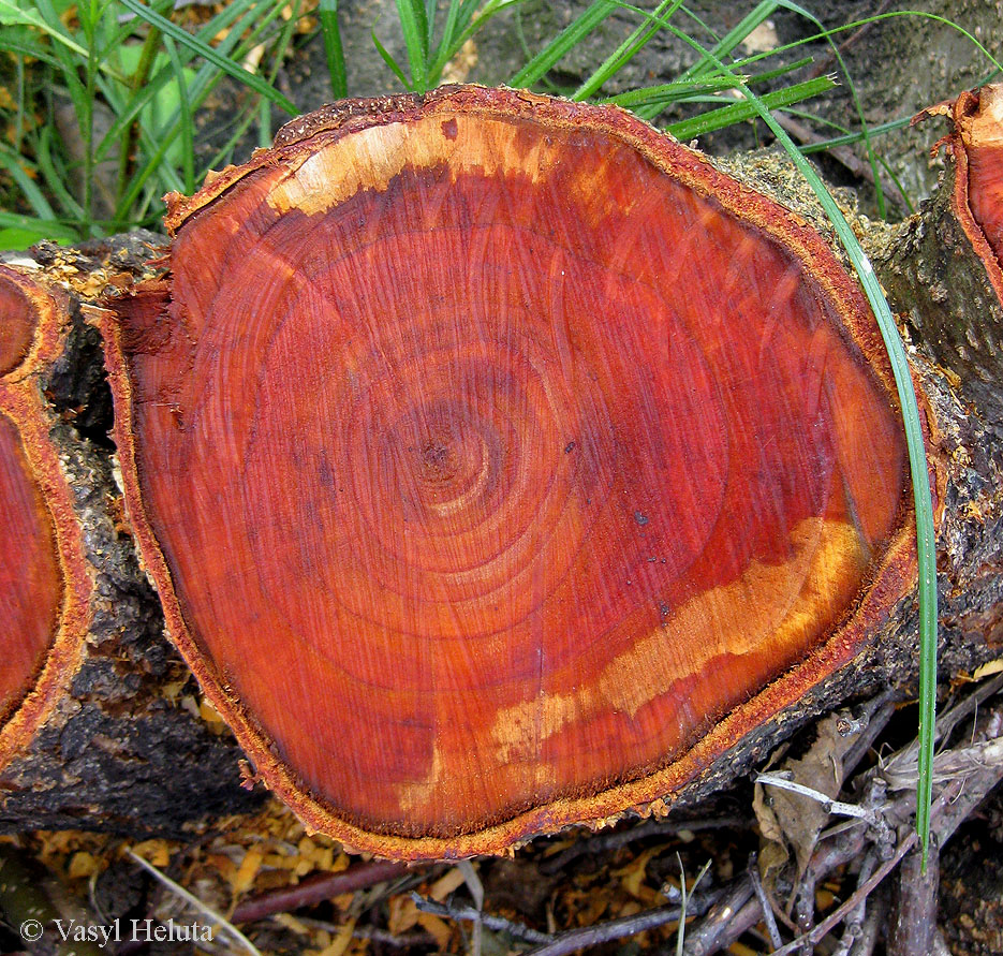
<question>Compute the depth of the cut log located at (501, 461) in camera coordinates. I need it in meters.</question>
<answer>Somewhere near 0.268 m.</answer>
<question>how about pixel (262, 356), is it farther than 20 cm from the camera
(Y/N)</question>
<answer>Y</answer>
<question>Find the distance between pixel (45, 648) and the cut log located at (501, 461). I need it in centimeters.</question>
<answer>roughly 12.4 cm</answer>
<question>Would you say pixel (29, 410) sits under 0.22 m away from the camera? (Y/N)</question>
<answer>N</answer>
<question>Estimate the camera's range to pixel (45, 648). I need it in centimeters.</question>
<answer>About 27.9 cm.</answer>
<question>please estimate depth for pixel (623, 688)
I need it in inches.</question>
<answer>Around 10.6 in.</answer>
